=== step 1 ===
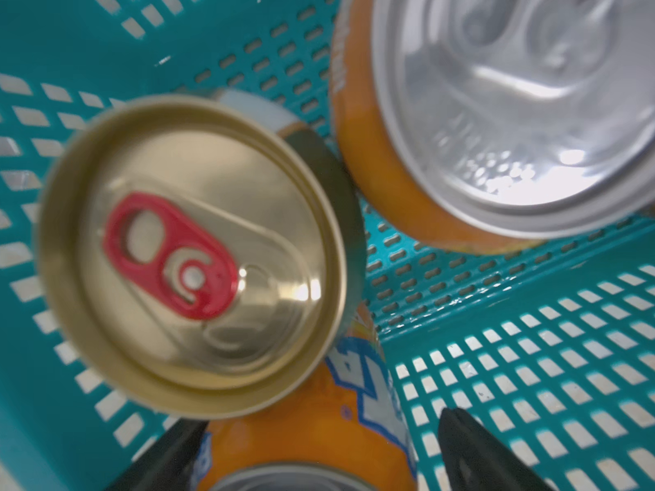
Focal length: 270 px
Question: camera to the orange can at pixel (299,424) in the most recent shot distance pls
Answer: Roughly 2.4 inches.

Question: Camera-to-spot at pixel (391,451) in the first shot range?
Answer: Roughly 2.6 inches.

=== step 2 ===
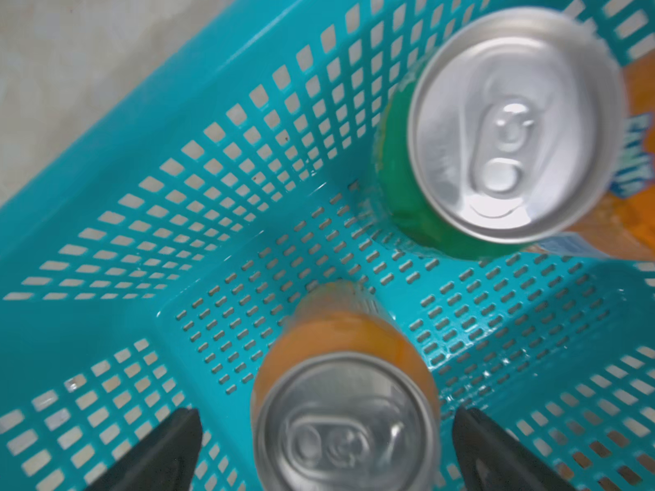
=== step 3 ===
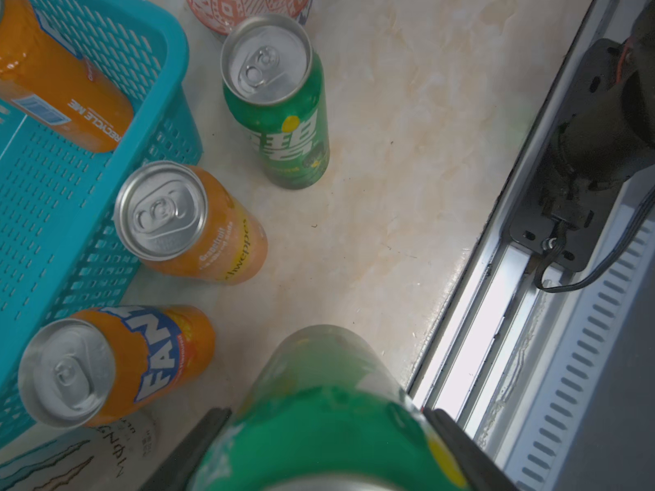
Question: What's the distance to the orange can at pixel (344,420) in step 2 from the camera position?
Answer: Roughly 3.0 inches.

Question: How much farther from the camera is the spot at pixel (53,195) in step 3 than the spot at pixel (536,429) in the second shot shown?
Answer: 3.9 inches.

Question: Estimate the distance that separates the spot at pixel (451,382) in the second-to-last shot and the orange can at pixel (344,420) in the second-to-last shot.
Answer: Roughly 5.7 inches.

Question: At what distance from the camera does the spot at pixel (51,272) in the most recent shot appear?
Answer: Roughly 6.0 inches.

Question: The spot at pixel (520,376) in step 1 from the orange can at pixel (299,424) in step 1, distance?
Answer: Roughly 5.0 inches.

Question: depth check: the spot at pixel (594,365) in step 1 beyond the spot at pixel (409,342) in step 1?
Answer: Nope.

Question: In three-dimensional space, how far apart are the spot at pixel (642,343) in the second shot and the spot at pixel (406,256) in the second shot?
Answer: Roughly 5.9 inches.

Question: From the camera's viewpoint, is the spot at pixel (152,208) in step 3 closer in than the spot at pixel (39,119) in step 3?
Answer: Yep.

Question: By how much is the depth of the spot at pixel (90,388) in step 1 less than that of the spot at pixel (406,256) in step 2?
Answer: 4.0 inches.

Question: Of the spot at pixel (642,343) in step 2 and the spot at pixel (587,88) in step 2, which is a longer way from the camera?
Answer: The spot at pixel (642,343) in step 2.

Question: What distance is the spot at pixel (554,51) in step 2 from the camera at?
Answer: Roughly 2.7 inches.

